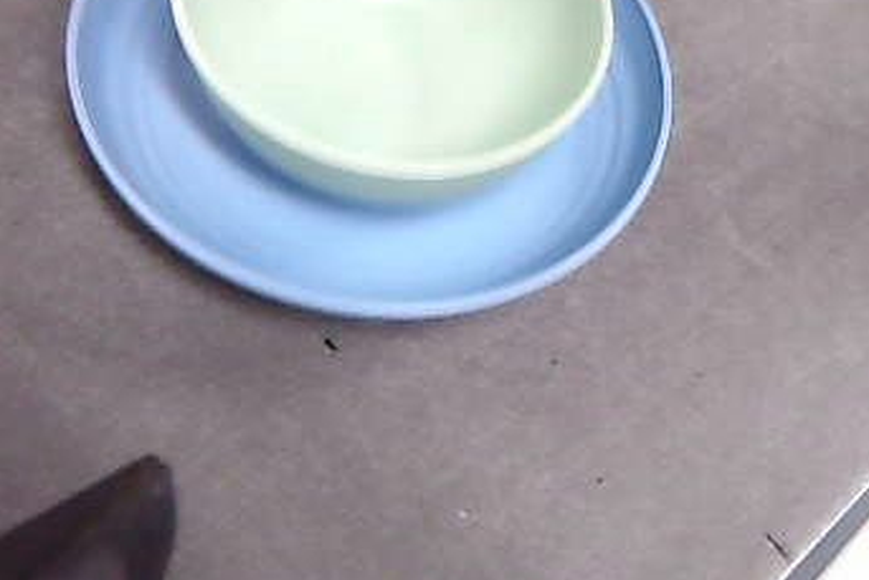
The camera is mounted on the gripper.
What distance is the bowl seen at 396,13 from the camera at? [millimeters] Format: JSON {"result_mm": 440}
Quick one: is the bowl seen at 396,13 leftward of the tool tip? Format: JSON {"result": true}
